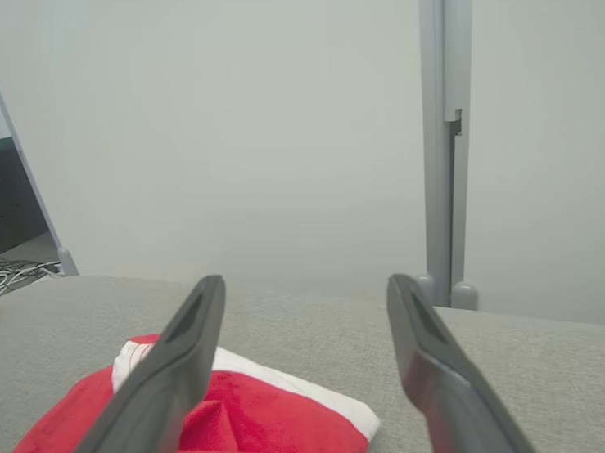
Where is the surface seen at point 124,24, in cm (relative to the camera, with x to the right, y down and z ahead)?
(-32.7, -37.0, 75.0)

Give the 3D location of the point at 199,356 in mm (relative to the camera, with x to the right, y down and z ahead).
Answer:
(-22, 28, 84)

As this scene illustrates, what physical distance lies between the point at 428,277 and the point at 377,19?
1.314 ft

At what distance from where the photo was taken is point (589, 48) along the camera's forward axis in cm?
46.9

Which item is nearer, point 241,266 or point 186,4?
point 186,4

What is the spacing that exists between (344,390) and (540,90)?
1.481ft

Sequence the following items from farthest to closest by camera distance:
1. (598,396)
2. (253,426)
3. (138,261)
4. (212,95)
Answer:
(138,261) > (212,95) > (598,396) > (253,426)

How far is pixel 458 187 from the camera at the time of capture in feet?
1.951

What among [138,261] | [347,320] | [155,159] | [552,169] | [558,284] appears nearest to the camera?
[347,320]

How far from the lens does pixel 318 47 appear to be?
61.7 cm

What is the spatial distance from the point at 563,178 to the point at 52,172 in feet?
3.531

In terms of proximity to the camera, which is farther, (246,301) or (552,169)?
(552,169)

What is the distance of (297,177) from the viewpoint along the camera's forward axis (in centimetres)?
71.5

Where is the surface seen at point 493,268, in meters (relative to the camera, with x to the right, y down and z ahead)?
(0.289, 0.065, 0.613)

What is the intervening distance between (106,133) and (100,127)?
20 millimetres

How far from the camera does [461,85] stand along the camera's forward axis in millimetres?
546

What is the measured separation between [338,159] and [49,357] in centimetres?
48.4

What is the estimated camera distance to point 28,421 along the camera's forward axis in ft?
0.916

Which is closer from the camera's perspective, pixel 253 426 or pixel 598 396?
pixel 253 426

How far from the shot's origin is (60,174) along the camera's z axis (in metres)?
0.998

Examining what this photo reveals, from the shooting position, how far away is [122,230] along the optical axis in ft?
3.213

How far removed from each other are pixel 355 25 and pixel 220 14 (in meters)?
0.229

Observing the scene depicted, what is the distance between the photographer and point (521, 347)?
0.985 feet
